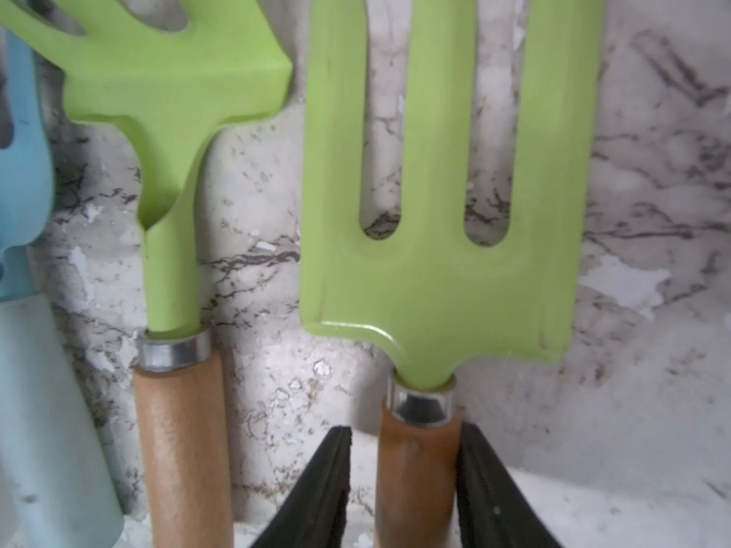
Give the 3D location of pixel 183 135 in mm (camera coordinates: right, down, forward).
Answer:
(-53, -38, 95)

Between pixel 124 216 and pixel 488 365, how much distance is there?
124mm

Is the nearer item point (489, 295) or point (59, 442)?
point (489, 295)

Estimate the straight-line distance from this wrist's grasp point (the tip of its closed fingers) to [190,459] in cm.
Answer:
6.6

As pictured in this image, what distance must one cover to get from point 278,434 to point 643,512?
120 millimetres

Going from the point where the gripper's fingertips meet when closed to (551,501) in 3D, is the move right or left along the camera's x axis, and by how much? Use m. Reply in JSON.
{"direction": "right", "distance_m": 0.050}

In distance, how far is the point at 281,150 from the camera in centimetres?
8.9

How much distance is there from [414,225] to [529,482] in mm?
86

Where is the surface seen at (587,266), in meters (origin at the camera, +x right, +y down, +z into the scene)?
(0.059, -0.002, 0.076)

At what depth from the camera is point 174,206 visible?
0.298 feet

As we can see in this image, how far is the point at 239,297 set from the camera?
0.104 meters

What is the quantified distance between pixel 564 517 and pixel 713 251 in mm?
85

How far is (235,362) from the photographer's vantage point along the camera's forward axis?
0.111 metres

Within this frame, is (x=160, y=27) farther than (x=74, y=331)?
No

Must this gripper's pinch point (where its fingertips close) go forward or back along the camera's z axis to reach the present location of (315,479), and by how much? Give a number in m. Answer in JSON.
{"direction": "back", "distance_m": 0.021}

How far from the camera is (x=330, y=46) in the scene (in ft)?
0.254

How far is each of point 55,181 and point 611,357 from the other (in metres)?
0.180

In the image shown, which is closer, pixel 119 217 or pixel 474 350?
pixel 474 350

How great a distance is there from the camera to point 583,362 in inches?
3.21

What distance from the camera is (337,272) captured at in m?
0.081

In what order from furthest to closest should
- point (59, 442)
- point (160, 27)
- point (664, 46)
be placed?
point (59, 442)
point (160, 27)
point (664, 46)

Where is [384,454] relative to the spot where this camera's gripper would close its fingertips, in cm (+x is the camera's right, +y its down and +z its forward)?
(-0.4, -0.5, -1.3)

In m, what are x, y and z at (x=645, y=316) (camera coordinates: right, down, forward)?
(0.075, 0.010, 0.075)

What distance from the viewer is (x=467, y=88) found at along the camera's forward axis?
0.072 metres

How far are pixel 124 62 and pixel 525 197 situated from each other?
0.114 meters

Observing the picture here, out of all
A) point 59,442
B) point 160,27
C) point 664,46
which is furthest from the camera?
point 59,442

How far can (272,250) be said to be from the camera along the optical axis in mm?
97
